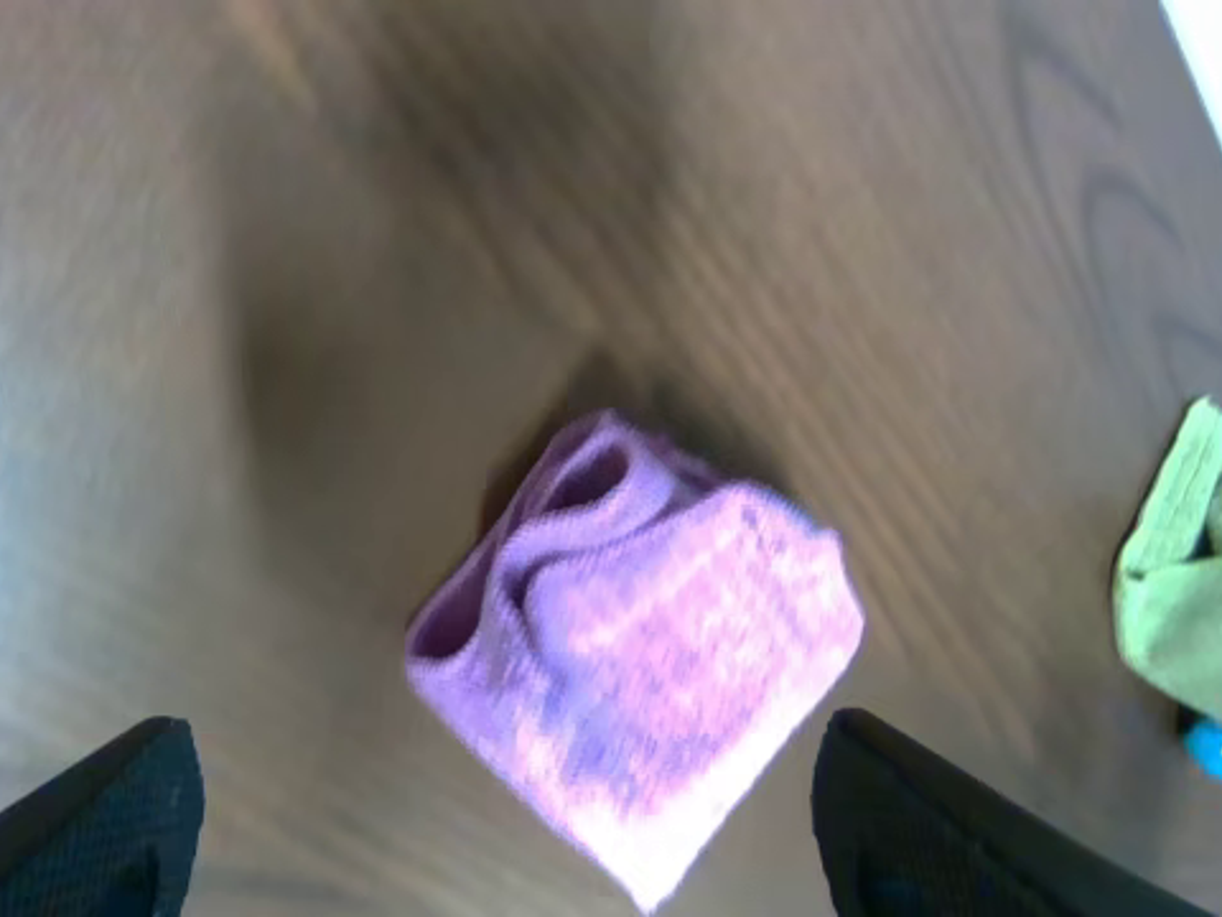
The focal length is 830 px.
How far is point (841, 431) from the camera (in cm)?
33.9
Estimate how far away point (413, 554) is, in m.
0.26
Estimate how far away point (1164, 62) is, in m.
0.42
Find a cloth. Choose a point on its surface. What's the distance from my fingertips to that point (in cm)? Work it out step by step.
Where the fingertips would meet: pixel (484, 753), depth ≈ 9.5 cm
Cloth: pixel (635, 635), depth ≈ 25.1 cm
Forward = object depth − fingertip depth = 25.1 − 9.5 = 15.6 cm
Right of the fingertips ≈ 4.4 cm
Down from the fingertips ≈ 1.9 cm
Straight-line distance = √(forward² + right² + down²) = √(15.6² + 4.4² + 1.9²) = 16.3 cm
